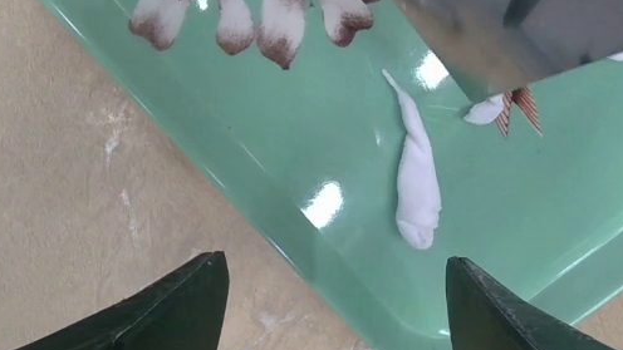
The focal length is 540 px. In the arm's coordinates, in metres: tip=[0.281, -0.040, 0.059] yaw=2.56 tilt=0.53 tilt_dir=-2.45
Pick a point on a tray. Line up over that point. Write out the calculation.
Tray: pixel (575, 202)
Spot straight below the gripper: (317, 205)
Error right in the image: about 0.103 m
Error up in the image: about -0.006 m
Image right, in the arm's axes = (cos(yaw), sin(yaw)) = (cos(2.56), sin(2.56)) = (-0.836, 0.549)
Image up, in the arm's axes = (-sin(yaw), cos(yaw)) = (-0.549, -0.836)
Move = error right * image right + error up * image up = 0.103 * (-0.836, 0.549) + (-0.006) * (-0.549, -0.836) = (-0.083, 0.062) m
Target = tip + move = (0.281, -0.040) + (-0.083, 0.062) = (0.198, 0.022) m
Length of the move = sqrt((-0.083)^2 + 0.062^2) = 0.104 m
Already lined up (within 0.02 m)? 0.104 >= 0.02, so no
